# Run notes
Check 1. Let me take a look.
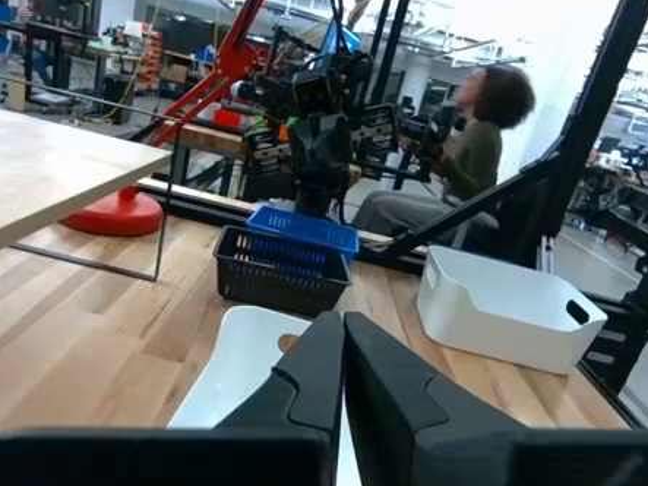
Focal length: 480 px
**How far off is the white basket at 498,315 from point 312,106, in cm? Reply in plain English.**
Approximately 37.5 cm.

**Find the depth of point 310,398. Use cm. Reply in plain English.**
It's 6.4 cm away.

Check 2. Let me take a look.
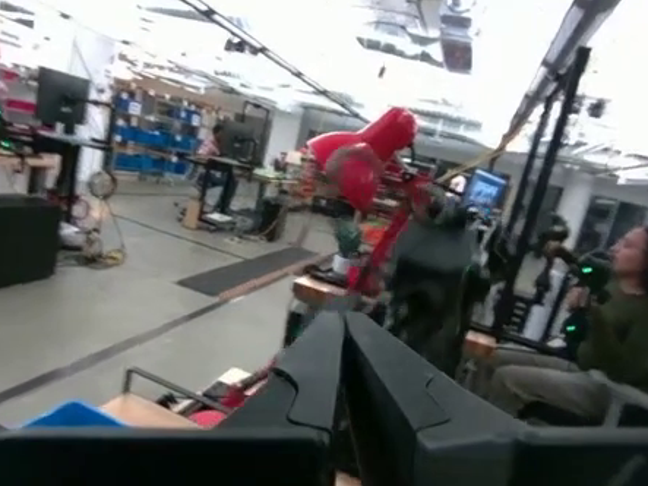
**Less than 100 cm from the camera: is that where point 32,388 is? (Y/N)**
N

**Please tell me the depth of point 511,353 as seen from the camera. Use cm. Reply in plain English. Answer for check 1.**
Close to 56.2 cm.

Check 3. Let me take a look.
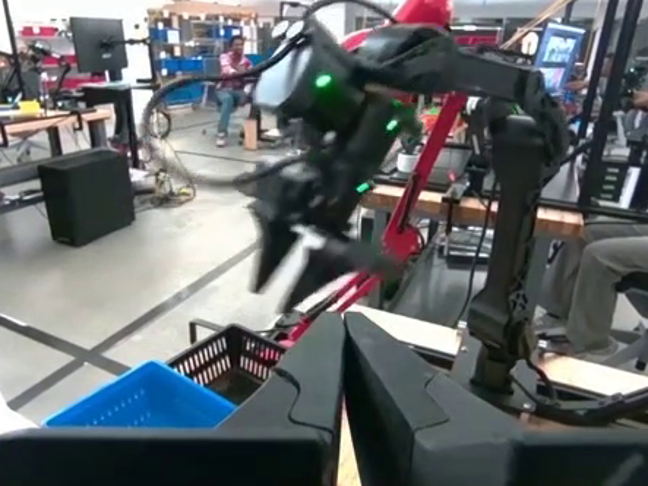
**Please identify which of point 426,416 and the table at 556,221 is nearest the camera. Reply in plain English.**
The closer one is point 426,416.

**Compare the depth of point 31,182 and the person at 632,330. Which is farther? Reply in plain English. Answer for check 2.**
Point 31,182 sits farther back.

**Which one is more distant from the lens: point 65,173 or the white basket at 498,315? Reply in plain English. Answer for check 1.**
I think the white basket at 498,315.

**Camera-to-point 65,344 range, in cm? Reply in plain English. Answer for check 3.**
Close to 227.1 cm.

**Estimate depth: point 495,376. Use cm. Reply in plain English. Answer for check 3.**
About 72.6 cm from the camera.

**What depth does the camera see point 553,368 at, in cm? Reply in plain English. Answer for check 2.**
It's 187.3 cm away.

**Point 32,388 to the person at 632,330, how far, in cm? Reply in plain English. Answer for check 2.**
258.5 cm

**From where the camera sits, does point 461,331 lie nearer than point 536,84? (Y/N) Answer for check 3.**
N

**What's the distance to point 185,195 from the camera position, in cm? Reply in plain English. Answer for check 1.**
Depth: 82.6 cm.

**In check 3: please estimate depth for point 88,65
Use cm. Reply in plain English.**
Point 88,65 sits about 377.8 cm away.

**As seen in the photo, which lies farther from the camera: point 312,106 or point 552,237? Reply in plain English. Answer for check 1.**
I think point 552,237.

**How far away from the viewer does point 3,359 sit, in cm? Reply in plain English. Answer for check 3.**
214.6 cm.

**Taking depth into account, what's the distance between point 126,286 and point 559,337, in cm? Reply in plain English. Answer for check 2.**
Roughly 314.0 cm.

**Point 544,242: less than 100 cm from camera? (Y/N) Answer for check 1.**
Y

